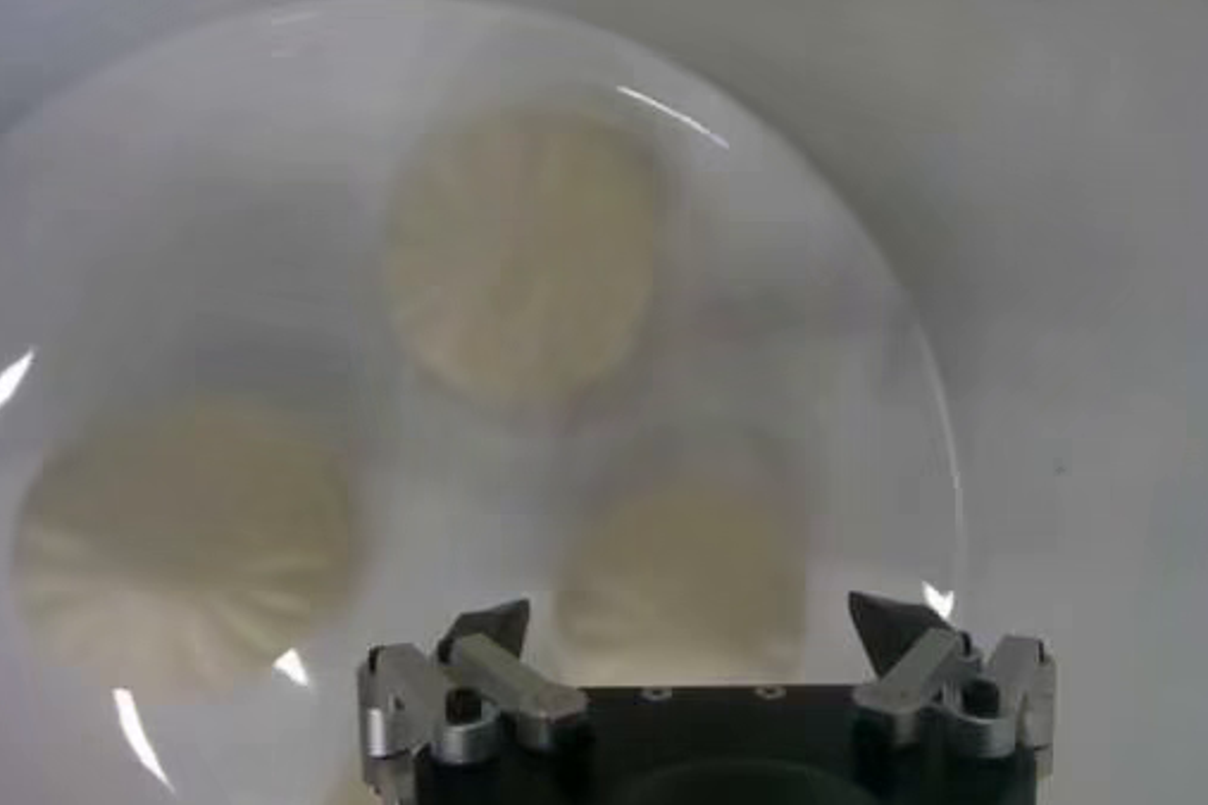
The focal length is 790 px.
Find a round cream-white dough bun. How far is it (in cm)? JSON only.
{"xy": [184, 518], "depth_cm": 21.9}
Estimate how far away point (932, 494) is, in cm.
25.5
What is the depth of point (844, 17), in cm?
25.9
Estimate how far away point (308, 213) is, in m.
0.22
